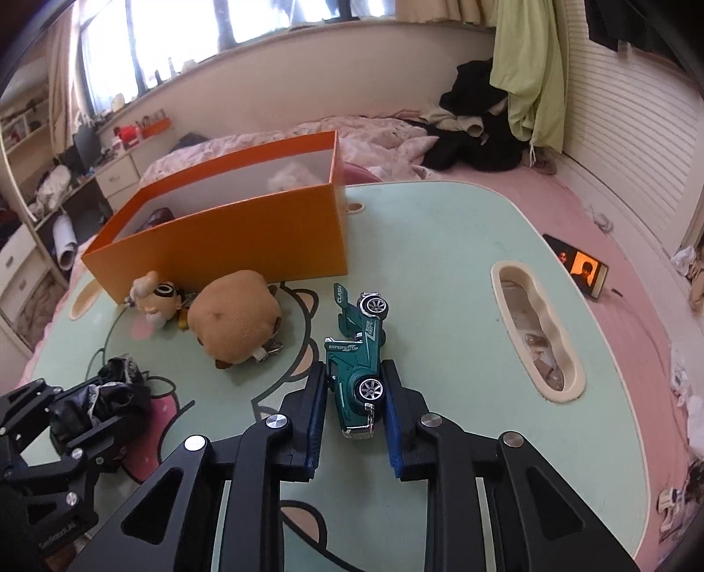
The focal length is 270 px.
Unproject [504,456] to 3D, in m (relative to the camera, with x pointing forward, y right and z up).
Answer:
(0.055, 0.042, -0.043)

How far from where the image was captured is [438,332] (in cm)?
14.8

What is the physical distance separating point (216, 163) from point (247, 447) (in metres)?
0.28

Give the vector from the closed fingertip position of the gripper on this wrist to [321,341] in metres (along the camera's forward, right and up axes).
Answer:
(0.025, -0.017, 0.011)

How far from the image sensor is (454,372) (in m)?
0.13

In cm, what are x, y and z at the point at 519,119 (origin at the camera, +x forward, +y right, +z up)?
(66.3, 60.6, 63.5)

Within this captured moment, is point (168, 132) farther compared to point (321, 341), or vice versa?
point (168, 132)

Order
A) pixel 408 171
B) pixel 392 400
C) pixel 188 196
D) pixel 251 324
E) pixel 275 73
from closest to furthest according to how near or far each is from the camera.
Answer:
pixel 392 400 < pixel 251 324 < pixel 188 196 < pixel 408 171 < pixel 275 73

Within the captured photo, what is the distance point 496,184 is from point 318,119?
3.182ft

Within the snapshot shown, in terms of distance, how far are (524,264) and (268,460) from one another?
0.20m

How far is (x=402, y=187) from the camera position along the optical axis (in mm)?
271

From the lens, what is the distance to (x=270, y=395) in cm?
13.5

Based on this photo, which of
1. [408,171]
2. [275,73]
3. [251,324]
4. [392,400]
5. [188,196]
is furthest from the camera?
[275,73]

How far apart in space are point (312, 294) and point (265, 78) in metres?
1.45

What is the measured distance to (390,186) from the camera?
0.900 ft

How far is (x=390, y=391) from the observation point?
9.6cm

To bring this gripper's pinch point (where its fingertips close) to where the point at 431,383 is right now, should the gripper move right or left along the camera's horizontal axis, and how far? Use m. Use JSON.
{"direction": "right", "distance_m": 0.041}

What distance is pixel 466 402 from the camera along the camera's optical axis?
118 millimetres

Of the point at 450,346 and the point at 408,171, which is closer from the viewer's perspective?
the point at 450,346

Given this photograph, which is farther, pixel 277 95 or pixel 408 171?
pixel 277 95

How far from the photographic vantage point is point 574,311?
0.449 ft

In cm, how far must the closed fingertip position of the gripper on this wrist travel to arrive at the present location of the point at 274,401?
4.4

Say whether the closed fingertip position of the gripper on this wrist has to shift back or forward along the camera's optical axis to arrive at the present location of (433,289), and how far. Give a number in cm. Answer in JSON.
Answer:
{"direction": "forward", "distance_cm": 4.1}

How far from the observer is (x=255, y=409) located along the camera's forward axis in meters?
0.13

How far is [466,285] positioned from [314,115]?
138.3cm

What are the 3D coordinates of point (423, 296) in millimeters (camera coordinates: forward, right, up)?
(168, 47, 1)

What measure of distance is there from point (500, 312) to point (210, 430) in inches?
7.22
